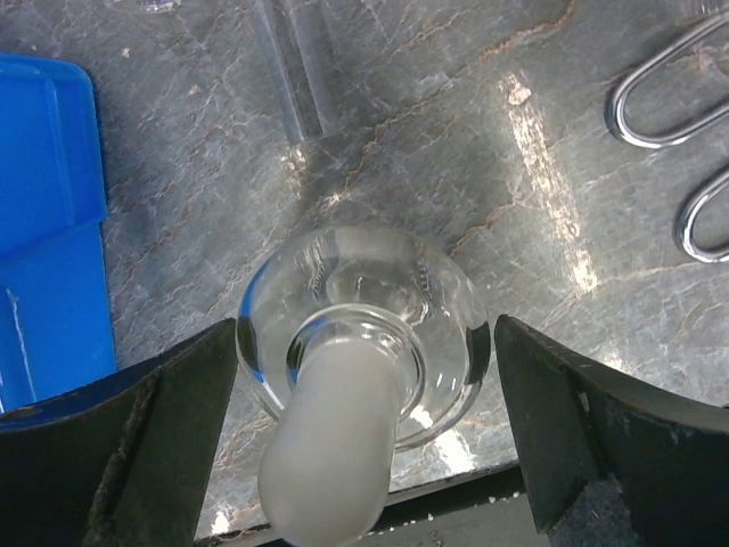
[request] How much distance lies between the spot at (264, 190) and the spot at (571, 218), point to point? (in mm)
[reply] ~113 mm
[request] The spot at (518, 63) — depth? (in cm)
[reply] ~14.4 cm
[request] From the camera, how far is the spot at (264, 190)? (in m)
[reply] ~0.168 m
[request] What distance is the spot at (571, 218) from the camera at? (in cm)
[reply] ~16.1 cm
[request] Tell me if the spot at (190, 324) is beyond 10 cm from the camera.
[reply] yes
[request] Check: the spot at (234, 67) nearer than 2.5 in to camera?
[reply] no
